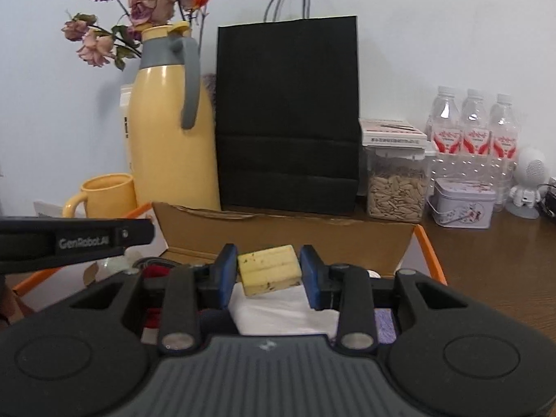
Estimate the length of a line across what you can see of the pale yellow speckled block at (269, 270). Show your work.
Actual size: about 2.0 cm
Edge pixels: (264, 249), (274, 290)
Size in pixels = sqrt((274 - 264)^2 + (290 - 249)^2) = 42 px
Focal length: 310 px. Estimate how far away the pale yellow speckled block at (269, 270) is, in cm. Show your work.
Distance from the camera = focal length * actual size / size in pixels = 310 * 2.0 / 42 = 14.8 cm
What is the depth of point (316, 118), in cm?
48.2
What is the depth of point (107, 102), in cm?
75.1
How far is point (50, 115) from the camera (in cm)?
85.0
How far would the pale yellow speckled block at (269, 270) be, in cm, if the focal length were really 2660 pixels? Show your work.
Distance from the camera = focal length * actual size / size in pixels = 2660 * 2.0 / 42 = 126.7 cm
